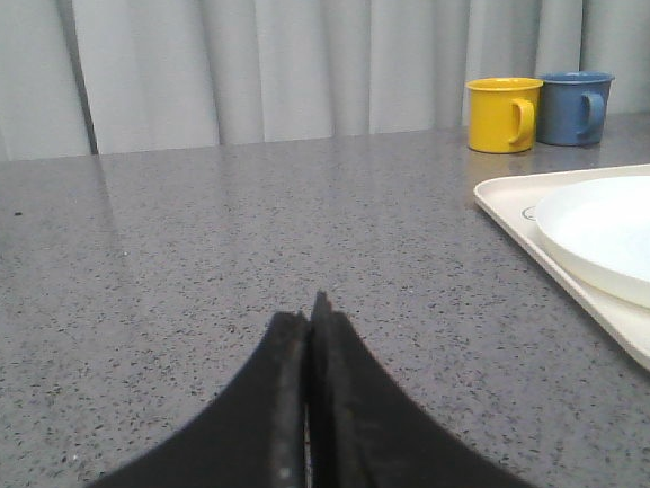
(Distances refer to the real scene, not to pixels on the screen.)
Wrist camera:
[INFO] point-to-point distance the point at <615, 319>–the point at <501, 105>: 34.2 cm
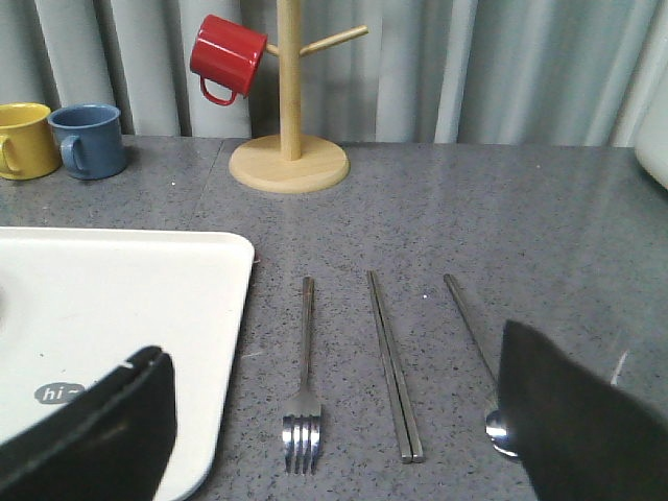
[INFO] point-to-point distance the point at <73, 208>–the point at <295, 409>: 35.2 cm
